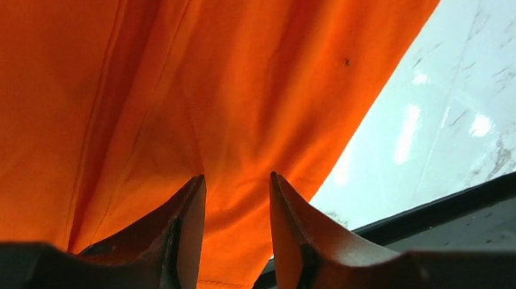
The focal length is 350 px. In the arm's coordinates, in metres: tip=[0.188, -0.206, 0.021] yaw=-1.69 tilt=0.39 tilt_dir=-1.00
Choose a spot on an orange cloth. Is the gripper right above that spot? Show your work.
Orange cloth: pixel (131, 61)
Spot straight below the gripper: (230, 173)
Error right in the image ≈ -0.033 m
Error up in the image ≈ 0.056 m
Image right, in the arm's axes = (cos(yaw), sin(yaw)) = (cos(-1.69), sin(-1.69)) = (-0.119, -0.993)
Image up, in the arm's axes = (-sin(yaw), cos(yaw)) = (0.993, -0.119)
Move = error right × image right + error up × image up = -0.033 × (-0.119, -0.993) + 0.056 × (0.993, -0.119) = (0.060, 0.026) m
Goal = tip + move = (0.188, -0.206) + (0.060, 0.026) = (0.248, -0.180) m
Distance to move = √(0.060² + 0.026²) = 0.065 m
Lined up (within 0.02 m)? 0.065 ≥ 0.02, so no
